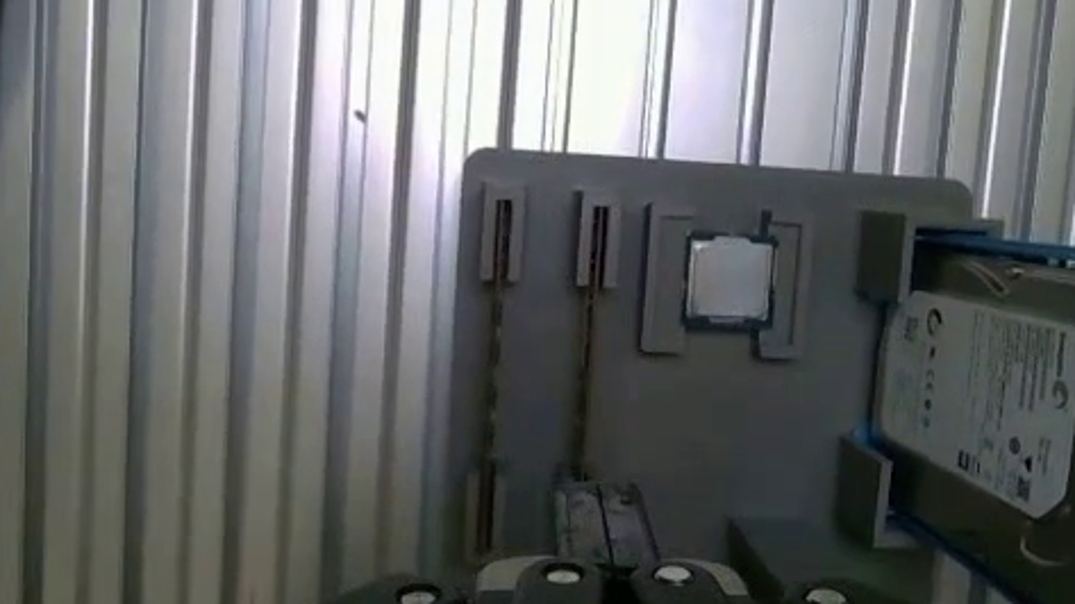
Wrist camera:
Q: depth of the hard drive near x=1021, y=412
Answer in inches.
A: about 10.6 inches
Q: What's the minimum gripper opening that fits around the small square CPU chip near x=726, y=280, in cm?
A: about 3.3 centimeters
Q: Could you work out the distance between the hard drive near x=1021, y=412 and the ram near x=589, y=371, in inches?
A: about 6.0 inches
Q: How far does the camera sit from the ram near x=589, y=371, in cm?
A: about 35.6 centimeters
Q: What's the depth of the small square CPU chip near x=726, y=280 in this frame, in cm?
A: about 34.8 centimeters
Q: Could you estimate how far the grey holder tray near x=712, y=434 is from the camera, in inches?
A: about 14.4 inches
